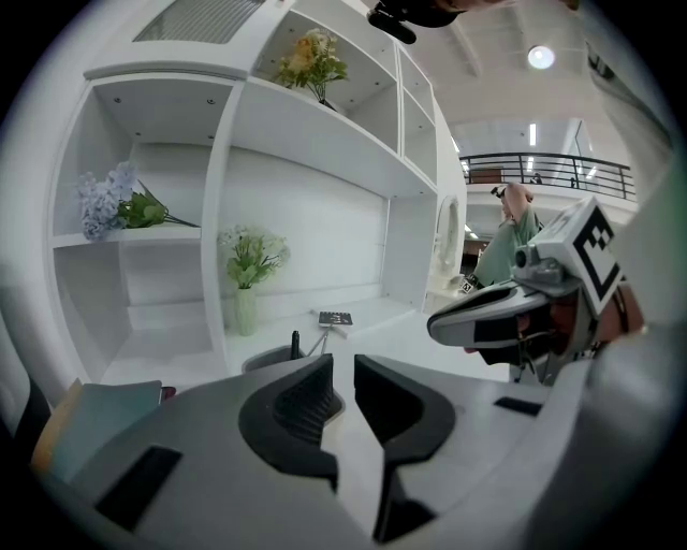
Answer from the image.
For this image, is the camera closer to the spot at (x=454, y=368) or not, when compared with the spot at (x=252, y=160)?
Yes.
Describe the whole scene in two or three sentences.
A gripper with dark jaws is held in front of a white desk with built-in shelves, which hold bunches of flowers. A second device carrying a black-and-white square marker is on the right. Behind it is a bright, open room with an upper level and a dark railing.
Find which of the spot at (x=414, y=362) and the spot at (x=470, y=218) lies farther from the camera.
spot at (x=470, y=218)
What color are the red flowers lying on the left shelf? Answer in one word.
Blue
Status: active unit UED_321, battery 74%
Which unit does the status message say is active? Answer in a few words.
UED_321
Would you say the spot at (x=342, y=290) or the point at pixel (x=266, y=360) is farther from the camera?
spot at (x=342, y=290)
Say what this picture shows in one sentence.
It is a wide-angle view past a gripper's jaws toward a white desk and shelving unit decorated with flowers.
